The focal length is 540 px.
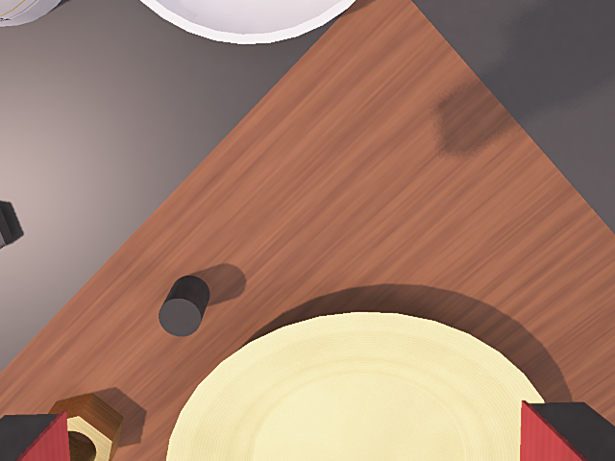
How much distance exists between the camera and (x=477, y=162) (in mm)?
214

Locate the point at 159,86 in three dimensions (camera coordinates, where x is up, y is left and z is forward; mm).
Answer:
(55, 57, 203)

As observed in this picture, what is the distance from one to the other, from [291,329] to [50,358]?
114 millimetres

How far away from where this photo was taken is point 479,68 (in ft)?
0.668

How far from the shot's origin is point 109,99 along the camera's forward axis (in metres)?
0.204

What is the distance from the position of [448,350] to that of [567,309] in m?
0.057

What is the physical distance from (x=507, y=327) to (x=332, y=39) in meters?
0.142

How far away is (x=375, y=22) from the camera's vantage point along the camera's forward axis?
19.7 centimetres

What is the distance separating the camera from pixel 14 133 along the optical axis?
0.681 feet

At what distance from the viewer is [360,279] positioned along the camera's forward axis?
0.752 feet

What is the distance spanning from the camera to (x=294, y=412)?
0.803 ft

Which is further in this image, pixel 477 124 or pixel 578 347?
pixel 578 347

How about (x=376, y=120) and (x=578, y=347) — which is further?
(x=578, y=347)

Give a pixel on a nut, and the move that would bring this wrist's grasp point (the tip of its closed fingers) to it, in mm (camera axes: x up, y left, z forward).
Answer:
(93,424), offset (-46, 91, 139)

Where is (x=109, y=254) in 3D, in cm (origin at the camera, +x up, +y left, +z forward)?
(-1.0, 8.4, 22.4)

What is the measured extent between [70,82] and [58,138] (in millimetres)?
23

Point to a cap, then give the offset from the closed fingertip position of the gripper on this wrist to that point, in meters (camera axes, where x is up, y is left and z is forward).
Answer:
(184, 306), offset (0.010, 0.045, 0.114)

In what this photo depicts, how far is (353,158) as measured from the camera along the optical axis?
0.213 meters

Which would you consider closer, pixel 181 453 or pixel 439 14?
pixel 439 14
